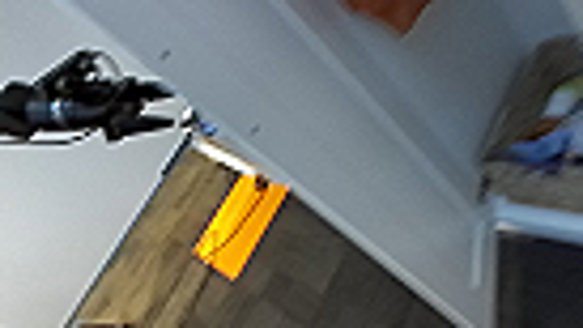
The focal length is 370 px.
> how much farther is the point at (112, 313) compared to the point at (257, 308)
In cm, please.
Approx. 97 centimeters
> Distance, the point at (231, 176) to the point at (125, 279)? In cm, please.
Approx. 120 centimeters
> What's the straight distance from the point at (231, 198) over to the point at (210, 185)? In cm, please.
Approx. 44 centimeters
> How far is the point at (65, 261) located from the point at (112, 313)? In cm, please.
Approx. 70 centimeters
> At what distance from the camera does the point at (210, 185) appear? In cm, please.
Approx. 278 centimeters
> How far is the point at (125, 279) from me, looking through this camera? In cm, please.
Approx. 282 centimeters
